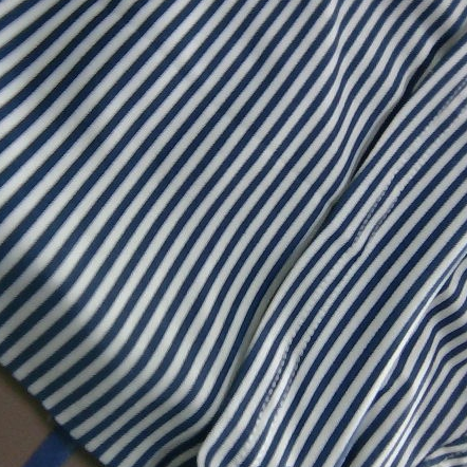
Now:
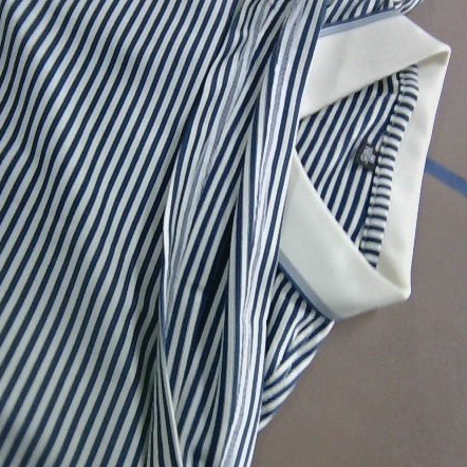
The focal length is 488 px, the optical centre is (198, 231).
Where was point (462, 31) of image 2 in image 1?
out of view
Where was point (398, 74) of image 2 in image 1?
out of view
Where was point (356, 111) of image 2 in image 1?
out of view
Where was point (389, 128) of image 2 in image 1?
out of view
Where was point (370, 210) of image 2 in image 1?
out of view
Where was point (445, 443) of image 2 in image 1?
out of view
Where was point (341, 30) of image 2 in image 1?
out of view
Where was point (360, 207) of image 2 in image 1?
out of view
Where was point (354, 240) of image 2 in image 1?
out of view
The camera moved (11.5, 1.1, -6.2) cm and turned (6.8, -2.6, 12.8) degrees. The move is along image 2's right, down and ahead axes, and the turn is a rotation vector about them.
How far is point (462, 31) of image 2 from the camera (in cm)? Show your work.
In image 1: out of view, so can't triangulate
Depth by eye ~ 33.0 cm
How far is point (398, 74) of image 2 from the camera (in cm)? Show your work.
In image 1: out of view, so can't triangulate
Depth by eye ~ 29.7 cm
